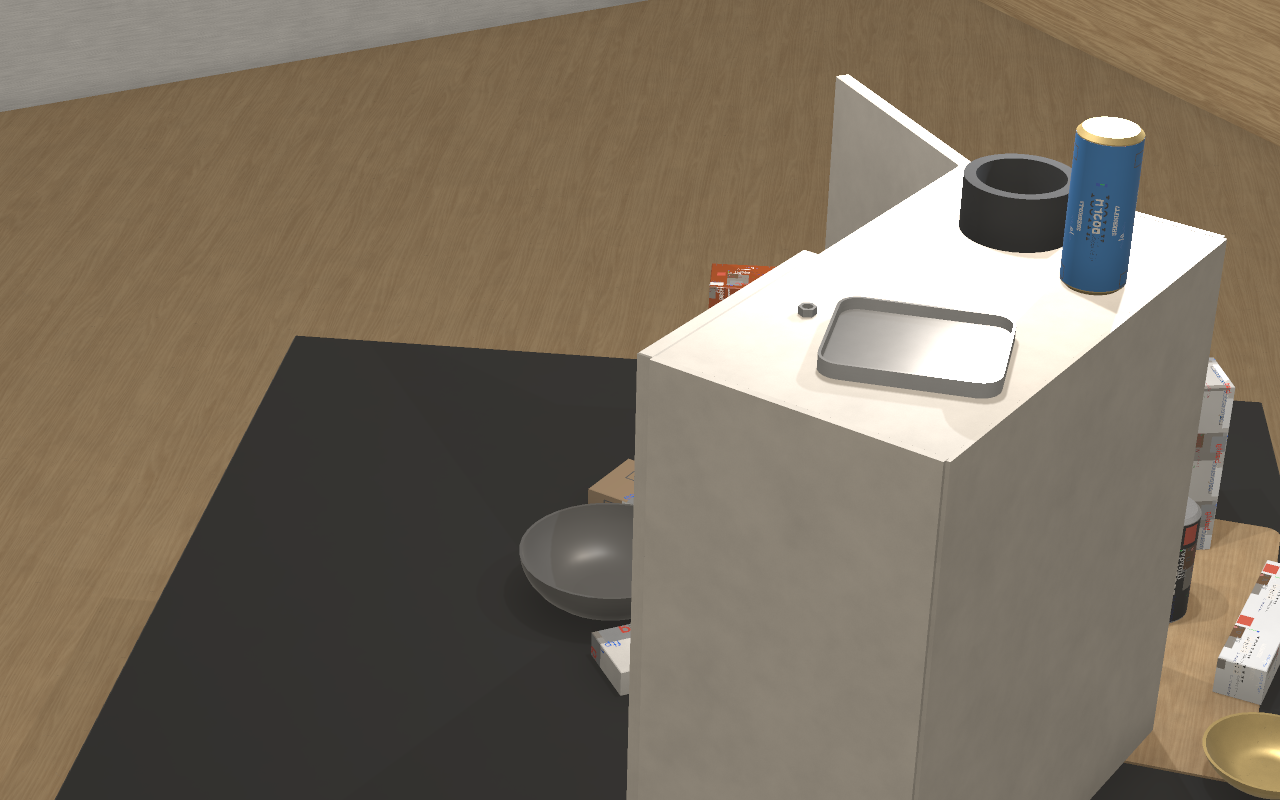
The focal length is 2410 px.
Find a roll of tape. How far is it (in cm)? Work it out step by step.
Position in the image: (1015, 202)
Edge pixels: (961, 196), (1066, 208)
Size in pixels = √((1066 − 961)² + (208 − 196)²) = 106 px
Real size ≈ 8.6 cm
Distance from the camera = focal length × real size / size in pixels = 2410 × 8.6 / 106 = 195.5 cm
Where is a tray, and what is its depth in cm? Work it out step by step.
Position in the image: (917, 347)
Edge pixels: (824, 334), (1009, 359)
Size in pixels = √((1009 − 824)² + (359 − 334)²) = 187 px
Real size ≈ 14.1 cm
Distance from the camera = focal length × real size / size in pixels = 2410 × 14.1 / 187 = 181.7 cm
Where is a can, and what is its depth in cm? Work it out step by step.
Position in the image: (1101, 205)
Edge pixels: (1090, 294), (1112, 117)
Size in pixels = √((1112 − 1090)² + (294 − 117)²) = 178 px
Real size ≈ 14.1 cm
Distance from the camera = focal length × real size / size in pixels = 2410 × 14.1 / 178 = 190.9 cm
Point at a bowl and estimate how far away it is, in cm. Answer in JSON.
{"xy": [583, 559], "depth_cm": 248.2}
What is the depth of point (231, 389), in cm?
423.1
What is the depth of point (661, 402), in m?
1.809
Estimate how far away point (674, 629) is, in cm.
189.3
